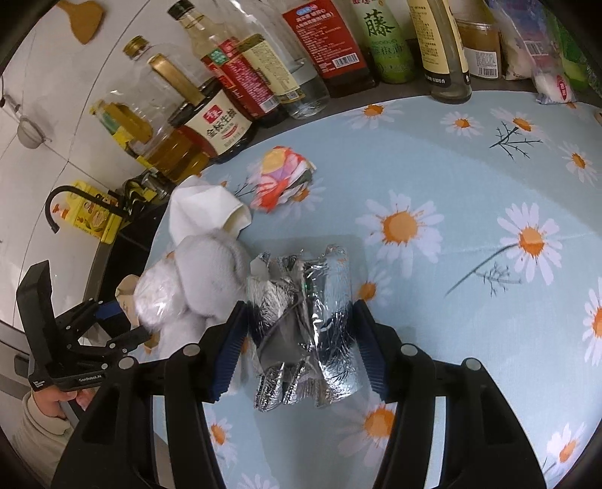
Q: Say how much deeper the spot at [338, 158] sits than the spot at [412, 376]. Measure in m.
A: around 0.155 m
Q: Now find how far the spot at [178, 310] is from the spot at [385, 72]. Measure in m.
A: around 0.339 m
Q: The spot at [412, 376] from the spot at [306, 242], distance? Measure in m.
A: around 0.145 m
Q: Between the spot at [178, 310] and the spot at [385, 72], what's closest to the camera?
A: the spot at [178, 310]
Q: Depth reading at the spot at [301, 235]? Measure in m.
A: around 0.199 m
Q: From where this photo was taken, how far away is the spot at [167, 210]? Measure in m.
A: around 0.379 m
Q: Is the spot at [306, 242] less than 0.5 m from the camera? Return a boolean.
A: true
